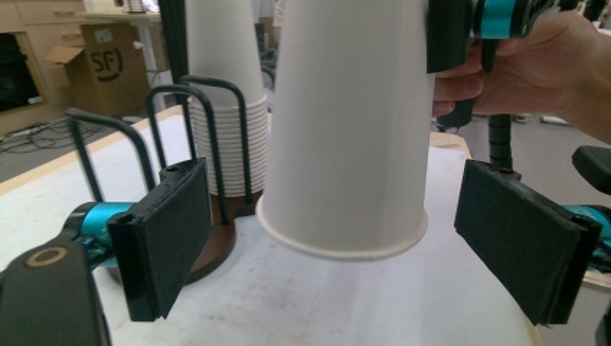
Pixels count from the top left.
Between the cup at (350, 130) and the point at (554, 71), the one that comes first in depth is the cup at (350, 130).
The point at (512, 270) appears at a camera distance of 7.9 cm.
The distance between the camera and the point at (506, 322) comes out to 20.9 cm.
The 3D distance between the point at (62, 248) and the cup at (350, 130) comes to 7.8 cm.
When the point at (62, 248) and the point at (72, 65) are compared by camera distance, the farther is the point at (72, 65).
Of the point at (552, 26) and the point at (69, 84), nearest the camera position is the point at (552, 26).
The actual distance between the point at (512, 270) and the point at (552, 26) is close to 16.6 cm.
